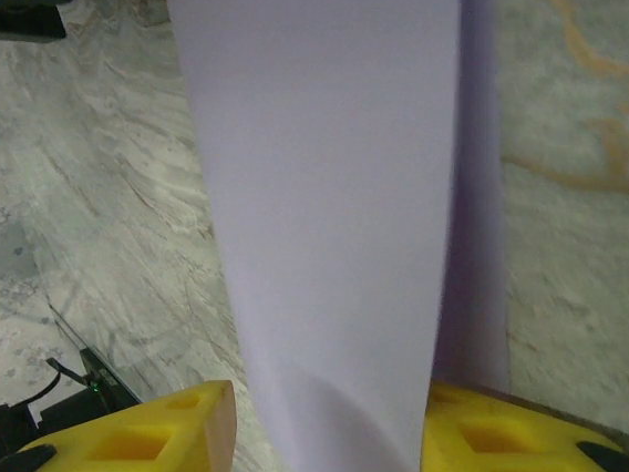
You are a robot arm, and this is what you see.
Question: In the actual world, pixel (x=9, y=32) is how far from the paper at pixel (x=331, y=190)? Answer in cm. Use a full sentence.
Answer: Measured in 3D, the distance from pixel (x=9, y=32) to the paper at pixel (x=331, y=190) is 11.8 centimeters.

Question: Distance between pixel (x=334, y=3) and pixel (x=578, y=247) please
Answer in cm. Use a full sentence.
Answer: A straight line from pixel (x=334, y=3) to pixel (x=578, y=247) would be 6.3 centimeters long.

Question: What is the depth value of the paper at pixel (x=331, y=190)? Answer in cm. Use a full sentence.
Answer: From where the picture was taken, the paper at pixel (x=331, y=190) is about 10.2 centimeters away.

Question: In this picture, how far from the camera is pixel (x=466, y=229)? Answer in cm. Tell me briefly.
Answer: The camera's distance to pixel (x=466, y=229) comes out to 8.0 centimeters.

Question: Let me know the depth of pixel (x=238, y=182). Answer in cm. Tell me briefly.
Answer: Looking through the camera, pixel (x=238, y=182) is about 13.3 centimeters away.

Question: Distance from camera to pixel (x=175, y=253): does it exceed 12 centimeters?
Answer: Yes.

